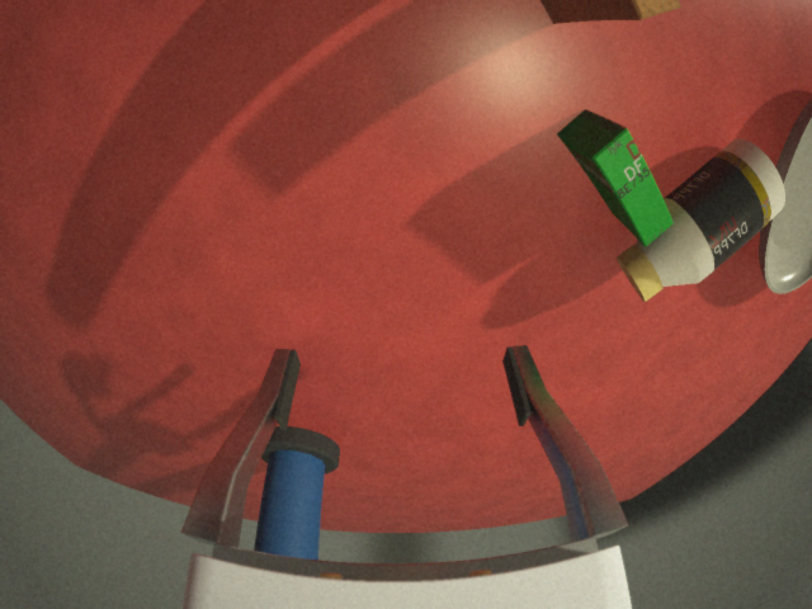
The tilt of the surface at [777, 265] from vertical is 65°.
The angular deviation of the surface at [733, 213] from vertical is 54°.
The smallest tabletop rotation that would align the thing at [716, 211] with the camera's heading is 45°.
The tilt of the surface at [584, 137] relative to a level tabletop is 90°.
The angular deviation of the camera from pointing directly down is 42°.
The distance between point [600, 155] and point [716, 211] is 3.1 in.
